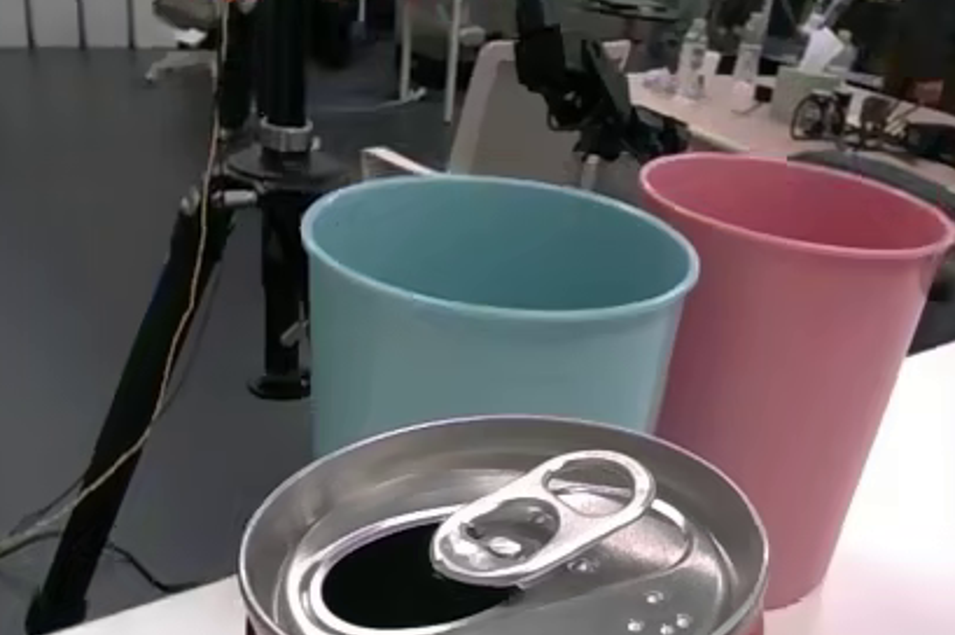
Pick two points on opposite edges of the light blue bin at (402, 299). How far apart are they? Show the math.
Physical size: about 14.4 cm
Opposite edges: (312, 320), (687, 291)
Apparent size = sqrt((687 - 312)^2 + (320 - 291)^2) = 376 px
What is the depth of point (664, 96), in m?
2.441
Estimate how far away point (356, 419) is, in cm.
35.2
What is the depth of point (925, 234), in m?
0.488
